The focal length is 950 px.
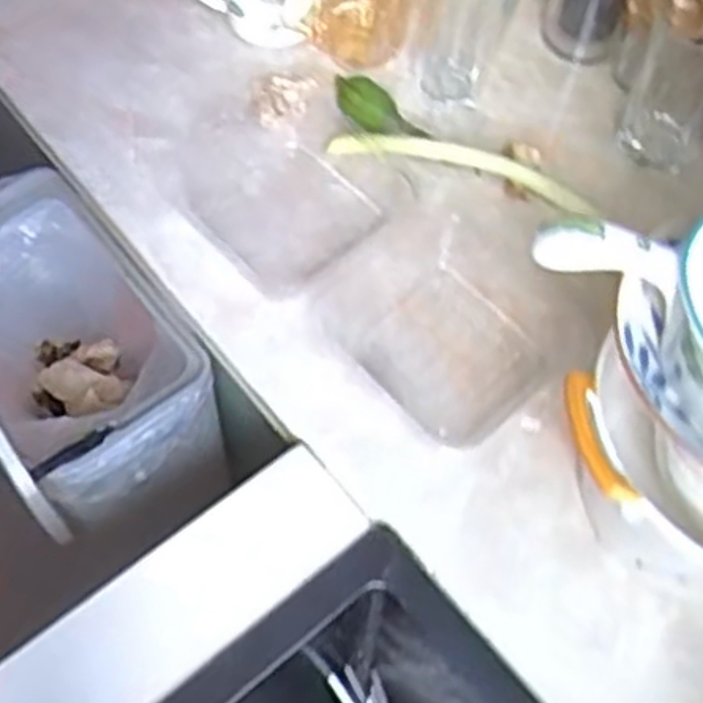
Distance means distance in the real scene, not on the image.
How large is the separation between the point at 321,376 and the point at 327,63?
28.0 cm

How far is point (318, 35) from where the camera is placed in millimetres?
723

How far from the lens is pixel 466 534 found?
21.80 inches

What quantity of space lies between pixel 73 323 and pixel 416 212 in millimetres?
371

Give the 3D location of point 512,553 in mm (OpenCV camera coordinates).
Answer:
(92, 114, 551)

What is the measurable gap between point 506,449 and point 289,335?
15.2cm

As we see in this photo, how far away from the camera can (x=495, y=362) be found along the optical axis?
602mm

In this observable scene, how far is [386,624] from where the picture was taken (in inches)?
24.07

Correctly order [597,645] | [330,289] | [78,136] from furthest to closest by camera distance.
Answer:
1. [78,136]
2. [330,289]
3. [597,645]

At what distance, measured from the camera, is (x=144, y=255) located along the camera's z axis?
63.9 centimetres

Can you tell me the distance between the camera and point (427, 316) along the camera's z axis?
0.62 m

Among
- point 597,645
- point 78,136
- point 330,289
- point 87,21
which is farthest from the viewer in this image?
point 87,21

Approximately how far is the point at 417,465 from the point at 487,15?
1.302ft

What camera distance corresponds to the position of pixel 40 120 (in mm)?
682

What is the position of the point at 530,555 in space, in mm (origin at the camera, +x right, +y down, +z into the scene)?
(101, 115, 549)

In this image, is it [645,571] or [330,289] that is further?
[330,289]

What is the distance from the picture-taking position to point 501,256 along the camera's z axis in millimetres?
640

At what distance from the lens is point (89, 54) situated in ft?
2.39

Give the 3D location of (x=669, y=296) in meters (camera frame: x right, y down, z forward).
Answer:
(0.147, -0.026, 0.438)

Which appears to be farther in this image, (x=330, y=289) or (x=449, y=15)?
(x=449, y=15)

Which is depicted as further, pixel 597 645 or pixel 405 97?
pixel 405 97

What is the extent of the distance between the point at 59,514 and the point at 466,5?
1.664 ft

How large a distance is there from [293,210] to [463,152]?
127mm
